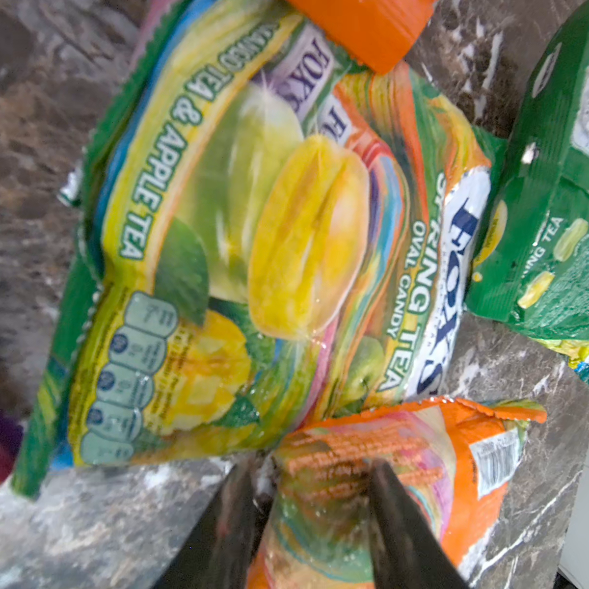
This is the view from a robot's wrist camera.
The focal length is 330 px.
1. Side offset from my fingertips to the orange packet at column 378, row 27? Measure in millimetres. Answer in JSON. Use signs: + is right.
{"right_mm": 19}
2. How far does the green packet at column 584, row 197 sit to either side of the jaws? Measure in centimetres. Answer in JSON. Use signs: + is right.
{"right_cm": 11.5}
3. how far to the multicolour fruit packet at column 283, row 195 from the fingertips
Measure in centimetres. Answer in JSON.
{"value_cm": 7.4}
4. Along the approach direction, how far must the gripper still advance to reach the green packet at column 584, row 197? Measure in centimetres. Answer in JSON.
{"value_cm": 7.6}
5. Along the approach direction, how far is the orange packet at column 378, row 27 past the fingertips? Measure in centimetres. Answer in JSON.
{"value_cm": 4.3}
